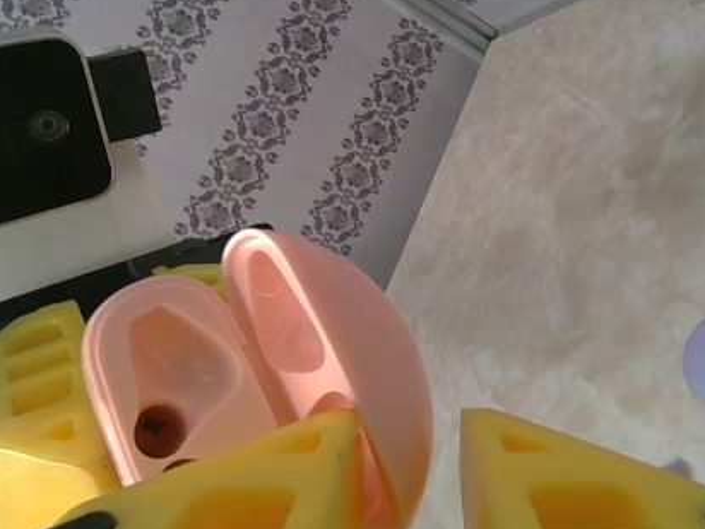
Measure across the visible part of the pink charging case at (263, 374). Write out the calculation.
Physical size ≈ 5.0 cm
Edge pixels: (87, 326), (432, 421)
Apparent size = √((432 - 87)² + (421 - 326)²) = 358 px
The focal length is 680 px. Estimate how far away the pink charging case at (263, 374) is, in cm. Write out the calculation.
Depth = focal length × physical size / apparent size = 680 × 5.0 / 358 = 9.5 cm
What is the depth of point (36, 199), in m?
0.162
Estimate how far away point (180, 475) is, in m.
0.072
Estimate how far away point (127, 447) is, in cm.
9.0
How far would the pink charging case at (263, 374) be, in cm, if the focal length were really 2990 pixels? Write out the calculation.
Depth = focal length × physical size / apparent size = 2990 × 5.0 / 358 = 41.8 cm
